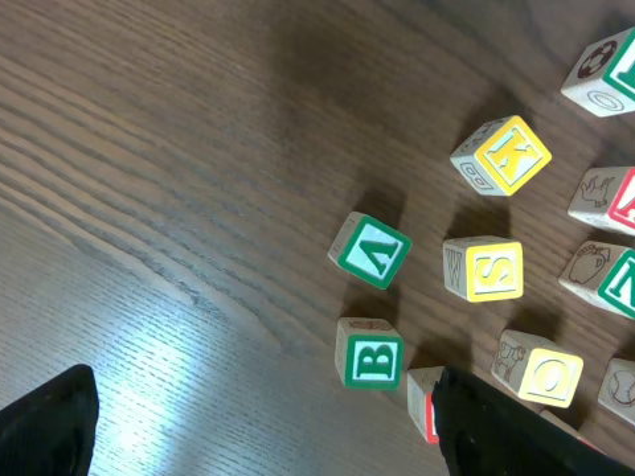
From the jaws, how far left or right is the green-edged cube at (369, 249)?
Probably 56 millimetres right.

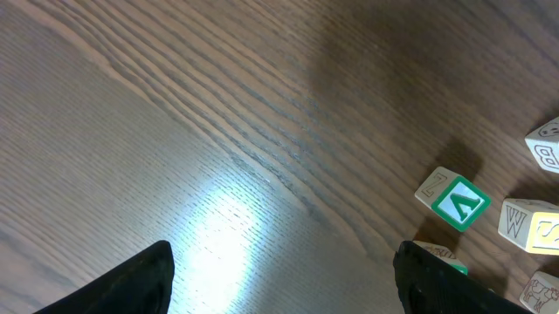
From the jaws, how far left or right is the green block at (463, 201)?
Probably 125 millimetres right.

